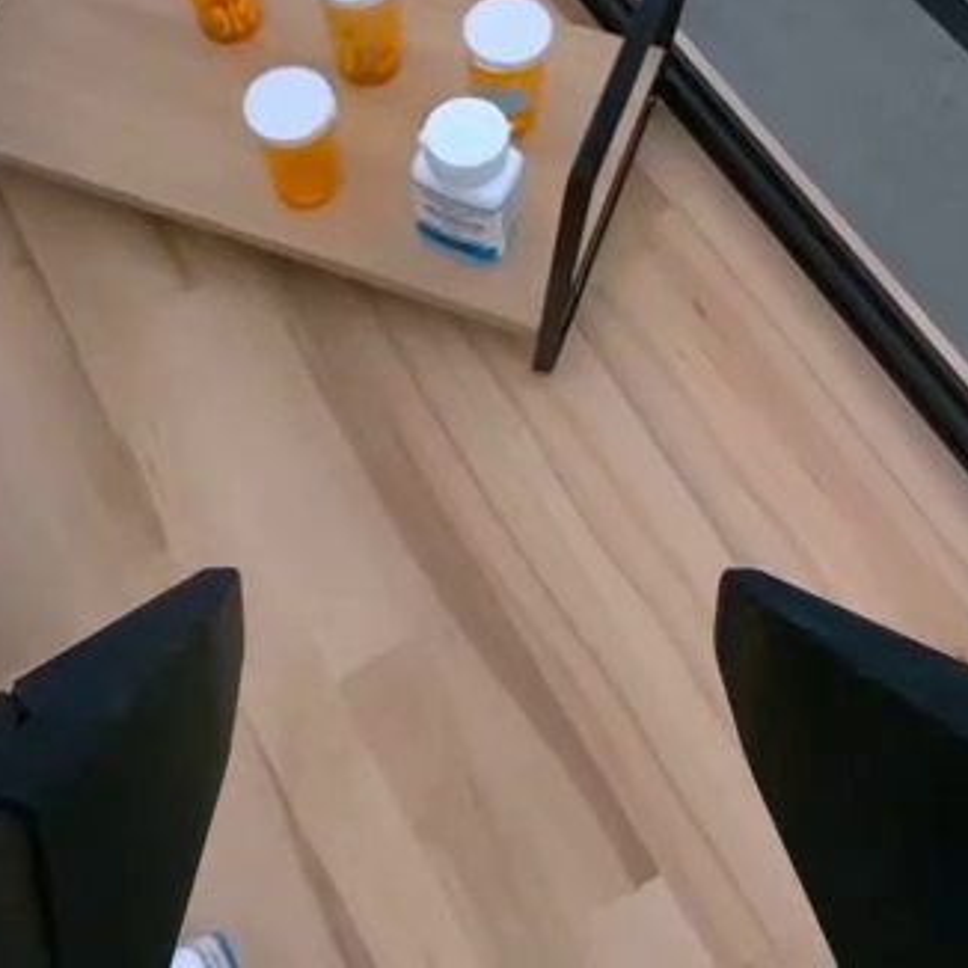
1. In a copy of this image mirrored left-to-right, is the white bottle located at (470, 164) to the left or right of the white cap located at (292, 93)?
left
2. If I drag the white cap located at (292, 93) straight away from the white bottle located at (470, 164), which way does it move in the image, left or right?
left
